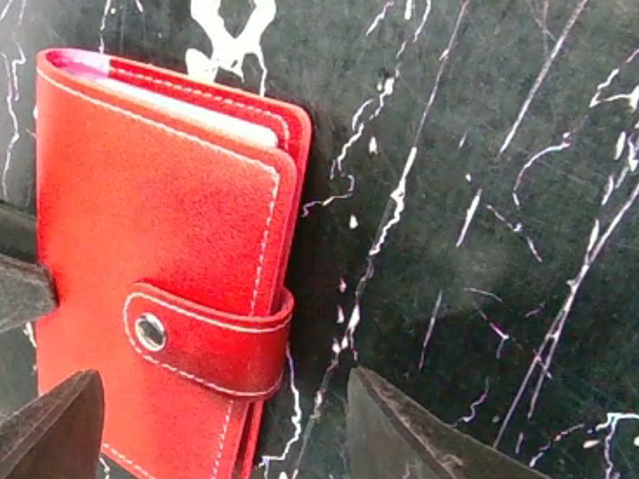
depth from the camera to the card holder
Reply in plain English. The card holder appears at a camera distance of 0.146m.
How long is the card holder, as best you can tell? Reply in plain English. The estimate for the length of the card holder is 0.109m.
